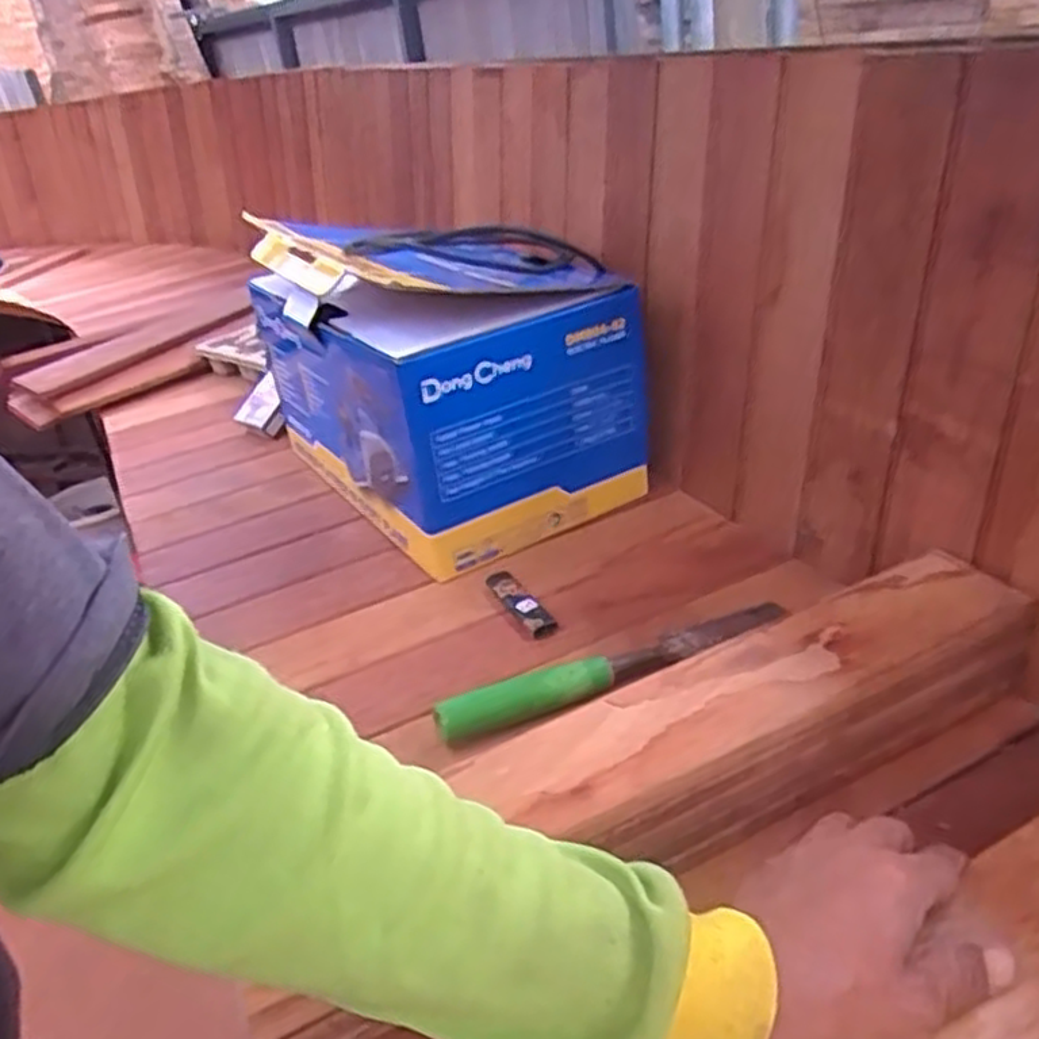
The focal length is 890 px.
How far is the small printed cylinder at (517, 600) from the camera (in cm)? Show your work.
Opposite edges: (493, 573), (549, 635)
True size ≈ 5.9 cm
Size in pixels = sqrt((549 - 493)^2 + (635 - 573)^2) = 84 px
Depth = focal length * true size / size in pixels = 890 * 5.9 / 84 = 62.5 cm
